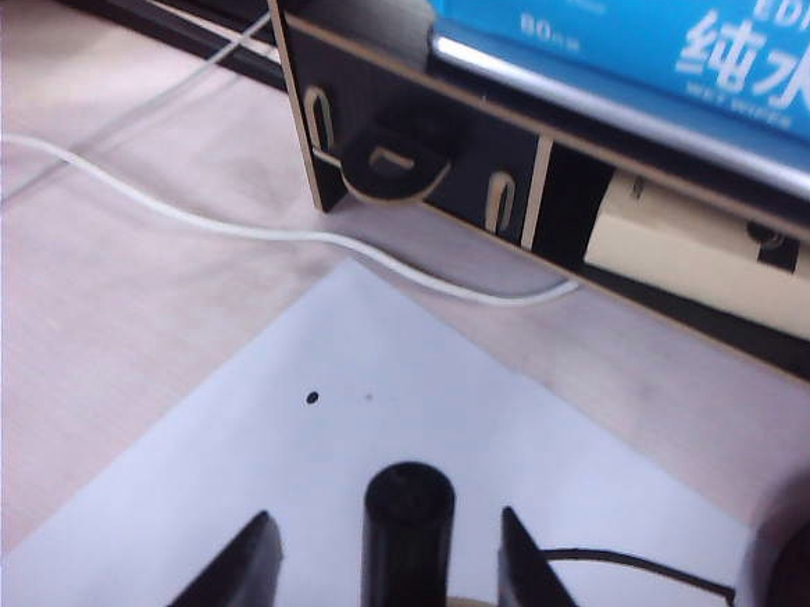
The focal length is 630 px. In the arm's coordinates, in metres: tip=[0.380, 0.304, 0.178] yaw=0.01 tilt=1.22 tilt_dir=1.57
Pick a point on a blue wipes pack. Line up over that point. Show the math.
Blue wipes pack: pixel (767, 31)
Spot straight below the gripper: (394, 524)
Error right in the picture ≈ 0.083 m
Error up in the picture ≈ 0.113 m
Picture right, in the arm's axes = (cos(yaw), sin(yaw)) = (cos(0.01), sin(0.01)) = (1.000, 0.010)
Picture up, in the arm's axes = (-sin(yaw), cos(yaw)) = (-0.010, 1.000)
Move = error right · picture right + error up · picture up = 0.083 · (1.000, 0.010) + 0.113 · (-0.010, 1.000) = (0.082, 0.114) m
New position = tip + move = (0.380, 0.304) + (0.082, 0.114) = (0.462, 0.418) m
Length of the move = √(0.082² + 0.114²) = 0.140 m
Already lined up (within 0.02 m)? 0.140 ≥ 0.02, so no
